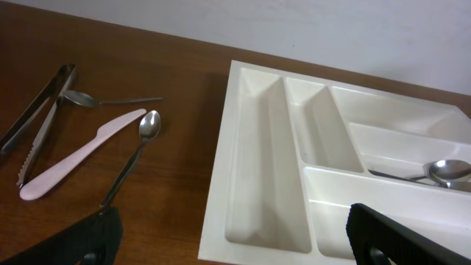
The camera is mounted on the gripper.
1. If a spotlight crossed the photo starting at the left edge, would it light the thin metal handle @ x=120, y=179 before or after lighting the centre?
before
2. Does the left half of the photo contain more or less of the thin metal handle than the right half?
more
